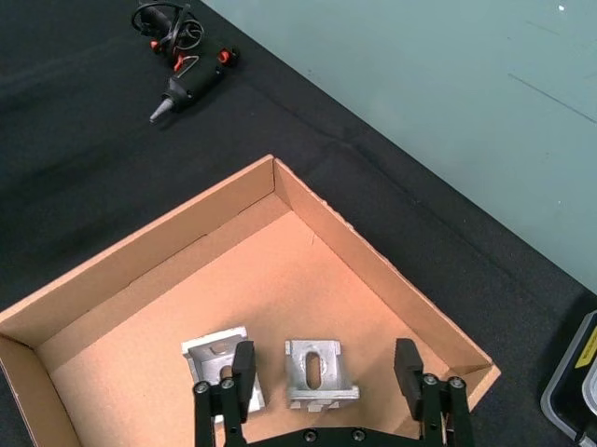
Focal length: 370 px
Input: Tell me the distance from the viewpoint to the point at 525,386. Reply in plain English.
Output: From where the picture was taken, the point at 525,386 is about 0.229 m away.
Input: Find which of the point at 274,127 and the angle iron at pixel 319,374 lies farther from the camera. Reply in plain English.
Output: Of the point at 274,127 and the angle iron at pixel 319,374, the more distant from the viewpoint is the point at 274,127.
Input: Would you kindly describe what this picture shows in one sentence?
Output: A black gripper reaches over an open cardboard box holding two silver metal brackets, with a black glue gun lying on the dark cloth beyond it.
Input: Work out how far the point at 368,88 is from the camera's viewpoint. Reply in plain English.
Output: The point at 368,88 appears at a camera distance of 0.687 m.
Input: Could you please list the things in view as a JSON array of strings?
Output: ["cardboard box", "two silver metal brackets", "black glue gun with a cord", "black gripper fingers", "black case with a yellow label", "black cloth", "pale blue-green surface"]
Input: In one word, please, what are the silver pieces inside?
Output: Box
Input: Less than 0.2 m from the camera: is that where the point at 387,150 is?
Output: no
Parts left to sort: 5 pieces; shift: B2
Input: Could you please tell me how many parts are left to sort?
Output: There are 5 pieces left to sort.
